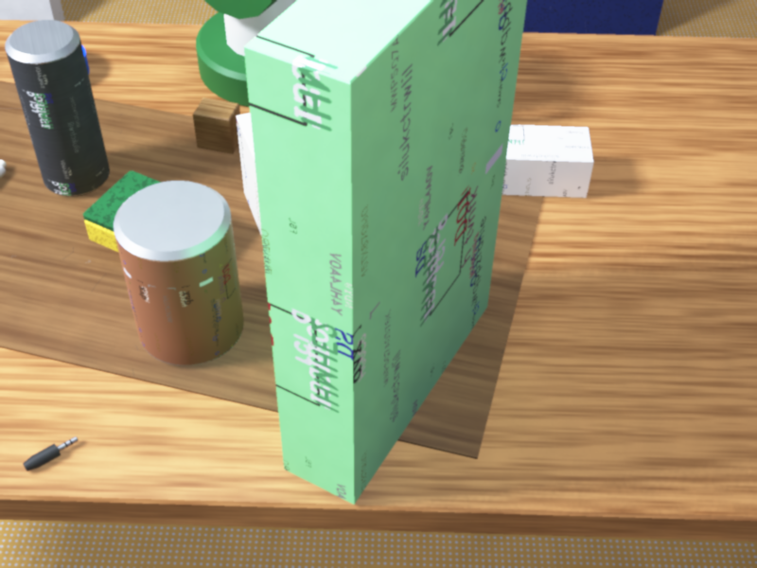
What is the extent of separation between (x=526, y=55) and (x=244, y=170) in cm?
32.3

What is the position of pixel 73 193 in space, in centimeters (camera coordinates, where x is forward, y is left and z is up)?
(83.5, 24.2, 7.2)

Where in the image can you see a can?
(59, 106)

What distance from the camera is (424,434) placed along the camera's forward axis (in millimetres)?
688

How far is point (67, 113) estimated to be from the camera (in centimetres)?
78.2

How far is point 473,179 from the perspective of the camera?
61.9cm

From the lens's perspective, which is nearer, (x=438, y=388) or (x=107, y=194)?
(x=438, y=388)

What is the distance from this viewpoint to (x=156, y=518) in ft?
2.188

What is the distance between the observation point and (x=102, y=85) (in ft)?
3.111

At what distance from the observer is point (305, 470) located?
2.145 feet

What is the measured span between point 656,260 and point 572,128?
5.10 inches

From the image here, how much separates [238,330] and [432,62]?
0.302 metres

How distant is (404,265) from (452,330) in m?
0.149

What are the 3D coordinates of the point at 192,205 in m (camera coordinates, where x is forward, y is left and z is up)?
(0.675, 0.119, 0.050)

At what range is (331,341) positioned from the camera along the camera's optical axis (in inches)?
21.55

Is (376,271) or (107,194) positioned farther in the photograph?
(107,194)

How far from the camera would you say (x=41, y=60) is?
746 mm

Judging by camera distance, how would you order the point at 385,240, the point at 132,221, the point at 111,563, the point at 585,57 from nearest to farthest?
the point at 385,240 < the point at 132,221 < the point at 585,57 < the point at 111,563
